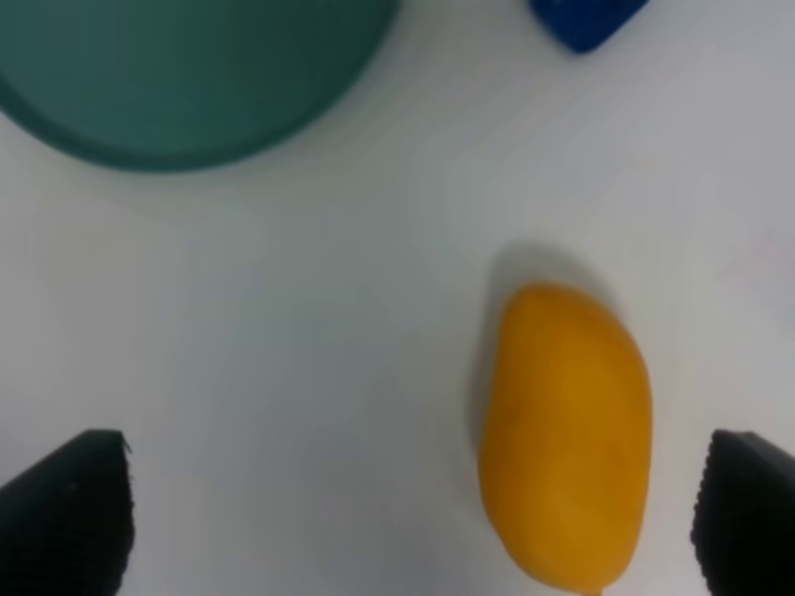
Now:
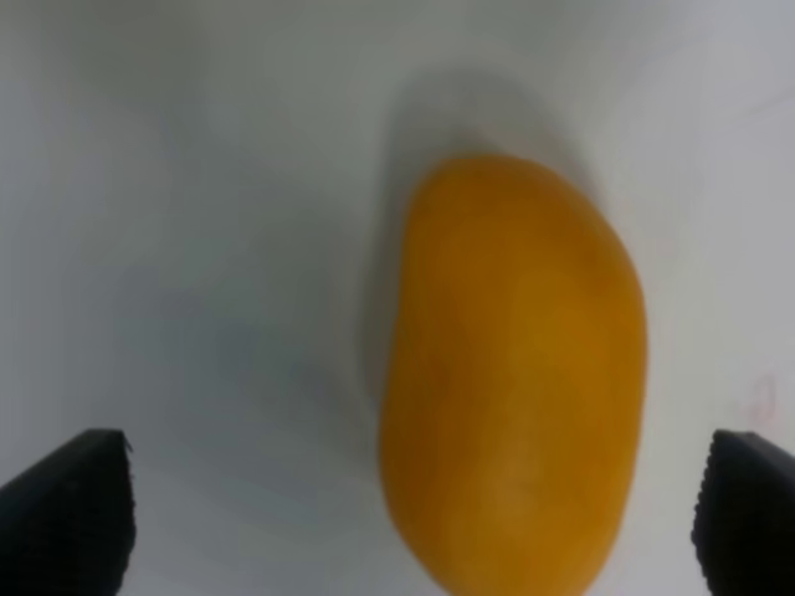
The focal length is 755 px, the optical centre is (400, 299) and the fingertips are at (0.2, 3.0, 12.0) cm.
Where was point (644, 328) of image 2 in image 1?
[653, 393]
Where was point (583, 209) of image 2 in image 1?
[610, 320]
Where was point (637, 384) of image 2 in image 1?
[650, 428]
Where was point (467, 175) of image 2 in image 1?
[542, 294]
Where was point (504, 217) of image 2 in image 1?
[563, 316]
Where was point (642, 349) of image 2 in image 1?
[652, 406]
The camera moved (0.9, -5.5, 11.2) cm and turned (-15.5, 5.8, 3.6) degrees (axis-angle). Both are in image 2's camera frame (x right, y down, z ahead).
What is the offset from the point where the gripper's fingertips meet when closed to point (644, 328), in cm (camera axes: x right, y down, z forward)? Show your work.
In image 1: (653, 393)
Lens distortion: small
With the camera's turn undone = (653, 393) rotated by (15.5, -5.8, -3.6) degrees = (570, 174)
Disparity in y = 174 − 328 = -154 px
Pixels from centre = 174 − 299 = -125 px
Depth = (focal length × move down − pixels from centre × move ahead) ÷ disparity = (755 × (-5.5) − (-125) × 11.2) ÷ (-154) = (-4152.5 − (-1400)) ÷ (-154) = -2752.5 ÷ (-154) = 17.9 cm
Right of the camera = (x − centre x) × depth ÷ focal length = (644 − 400) × 17.9 ÷ 755 = 5.8 cm
Down from the camera = (y − centre y) × depth ÷ focal length = (328 − 299) × 17.9 ÷ 755 = 0.7 cm
Offset = (right, down, depth) − fingertips = (5.8, 0.7, 17.9) − (0.2, 3.0, 12.0) = (5.6, -2.3, 5.9) cm
If I closed now, would that point be between the fingertips? no
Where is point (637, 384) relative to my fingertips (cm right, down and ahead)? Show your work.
In image 1: (650, 428)
Lens distortion: small
With the camera's turn undone = (650, 428) rotated by (15.5, -5.8, -3.6) degrees = (567, 208)
Disparity in y = 208 − 384 = -176 px
Pixels from centre = 208 − 299 = -91 px
Depth = (focal length × move down − pixels from centre × move ahead) ÷ disparity = (755 × (-5.5) − (-91) × 11.2) ÷ (-176) = (-4152.5 − (-1019.2)) ÷ (-176) = -3133.3 ÷ (-176) = 17.8 cm
Right of the camera = (x − centre x) × depth ÷ focal length = (637 − 400) × 17.8 ÷ 755 = 5.6 cm
Down from the camera = (y − centre y) × depth ÷ focal length = (384 − 299) × 17.8 ÷ 755 = 2.0 cm
Offset = (right, down, depth) − fingertips = (5.6, 2.0, 17.8) − (0.2, 3.0, 12.0) = (5.4, -1.0, 5.8) cm
If I closed now, would that point be between the fingertips? no
